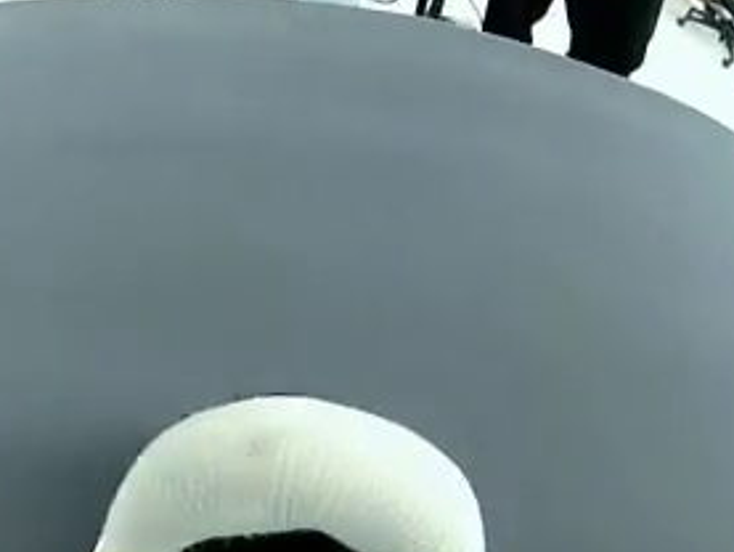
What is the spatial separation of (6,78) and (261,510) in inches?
11.26

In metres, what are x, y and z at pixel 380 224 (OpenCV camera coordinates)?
(0.006, -0.022, 0.235)

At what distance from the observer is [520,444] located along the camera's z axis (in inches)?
7.59

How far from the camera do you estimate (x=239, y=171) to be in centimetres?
23.6

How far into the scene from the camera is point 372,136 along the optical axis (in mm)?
267

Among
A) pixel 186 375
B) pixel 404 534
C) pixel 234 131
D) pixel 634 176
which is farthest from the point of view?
pixel 634 176

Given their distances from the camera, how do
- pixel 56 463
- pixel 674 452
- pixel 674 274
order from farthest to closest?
pixel 674 274, pixel 674 452, pixel 56 463

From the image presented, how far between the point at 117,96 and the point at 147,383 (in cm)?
16.0

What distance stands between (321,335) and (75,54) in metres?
0.220

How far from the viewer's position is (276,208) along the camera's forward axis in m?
0.228

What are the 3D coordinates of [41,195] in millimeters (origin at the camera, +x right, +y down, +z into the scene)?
(-135, -40, 209)

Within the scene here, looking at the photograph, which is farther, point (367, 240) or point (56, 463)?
point (367, 240)

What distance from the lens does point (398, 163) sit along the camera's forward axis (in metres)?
0.260

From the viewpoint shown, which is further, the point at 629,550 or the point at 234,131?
the point at 234,131

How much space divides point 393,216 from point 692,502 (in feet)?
0.587

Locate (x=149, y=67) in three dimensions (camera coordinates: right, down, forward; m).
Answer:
(-0.108, -0.116, 0.271)

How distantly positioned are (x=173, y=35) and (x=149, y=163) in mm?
111

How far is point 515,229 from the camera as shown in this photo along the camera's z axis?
25.3 cm

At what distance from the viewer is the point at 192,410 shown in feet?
0.562

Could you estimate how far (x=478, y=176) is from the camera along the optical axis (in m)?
0.268

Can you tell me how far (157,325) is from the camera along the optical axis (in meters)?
0.186

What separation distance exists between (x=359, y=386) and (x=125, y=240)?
0.105 metres

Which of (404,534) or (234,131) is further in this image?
(234,131)
